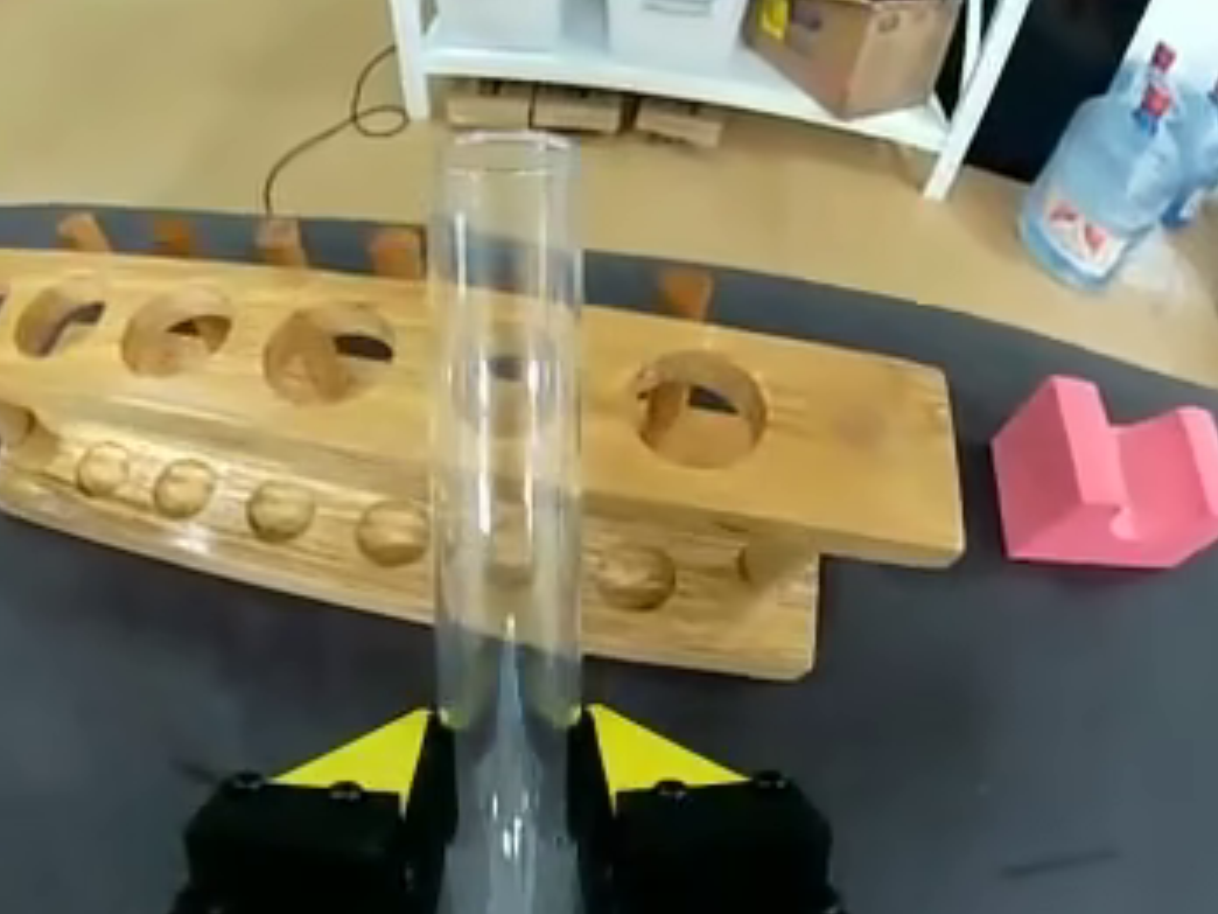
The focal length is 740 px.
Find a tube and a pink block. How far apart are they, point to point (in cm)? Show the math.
Tube: pixel (498, 253), depth ≈ 9.3 cm
Pink block: pixel (1097, 492), depth ≈ 15.6 cm
Gap across the image ≈ 16.0 cm
Depth gap = 15.6 − 9.3 = 6.3 cm
Distance = √(gap across the image² + depth gap²) = √(16.0² + 6.3²) = 17.2 cm
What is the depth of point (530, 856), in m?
0.099
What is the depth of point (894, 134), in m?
1.271
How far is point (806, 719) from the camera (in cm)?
16.8
